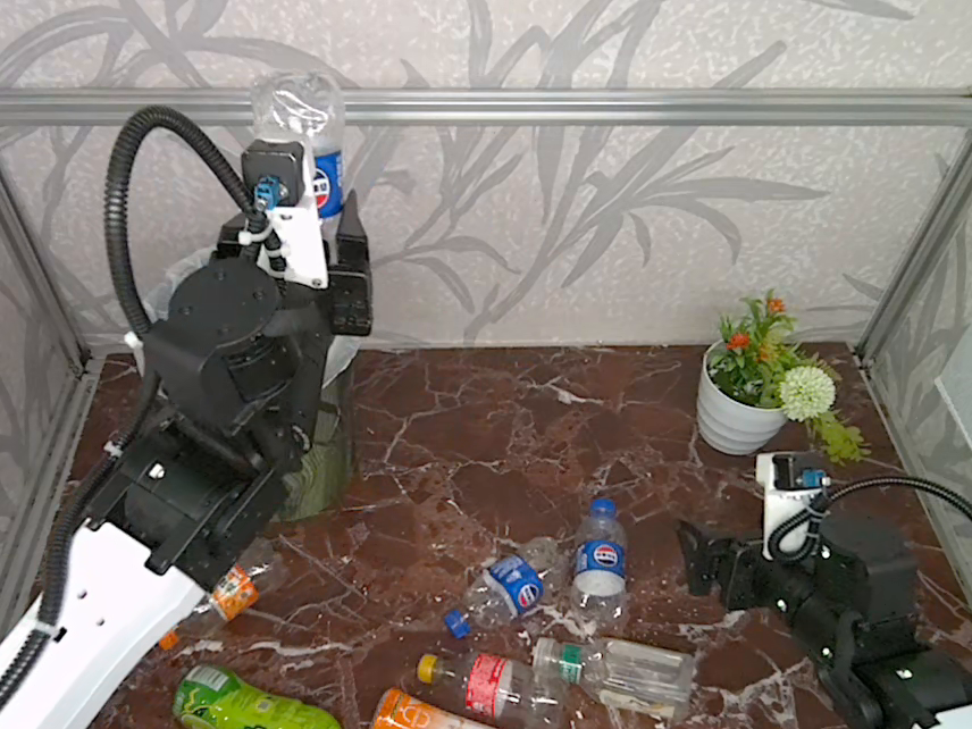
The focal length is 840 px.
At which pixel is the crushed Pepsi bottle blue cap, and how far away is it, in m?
(513, 585), 0.940 m
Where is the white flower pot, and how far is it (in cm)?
(734, 425), 105.3 cm
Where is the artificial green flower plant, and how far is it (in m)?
(760, 354), 1.009 m
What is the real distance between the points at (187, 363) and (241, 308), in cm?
4.0
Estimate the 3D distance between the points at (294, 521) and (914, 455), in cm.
85.6
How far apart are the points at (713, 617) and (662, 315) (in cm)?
47.1
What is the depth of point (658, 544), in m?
1.03
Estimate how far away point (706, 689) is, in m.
0.91
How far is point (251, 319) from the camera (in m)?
0.42
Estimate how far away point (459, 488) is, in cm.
107.1
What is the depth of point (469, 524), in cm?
104.4
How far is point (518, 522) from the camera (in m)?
1.05
